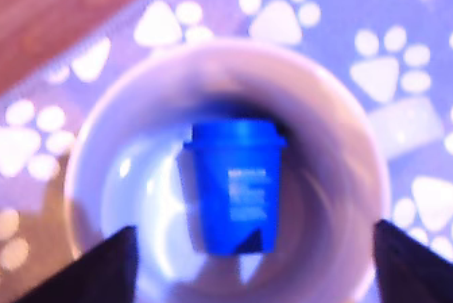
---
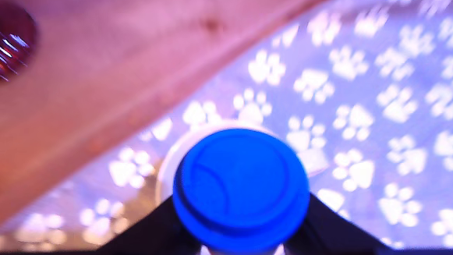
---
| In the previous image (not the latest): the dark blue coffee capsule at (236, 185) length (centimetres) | 4 |
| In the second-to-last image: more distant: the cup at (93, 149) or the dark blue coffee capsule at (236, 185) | dark blue coffee capsule |
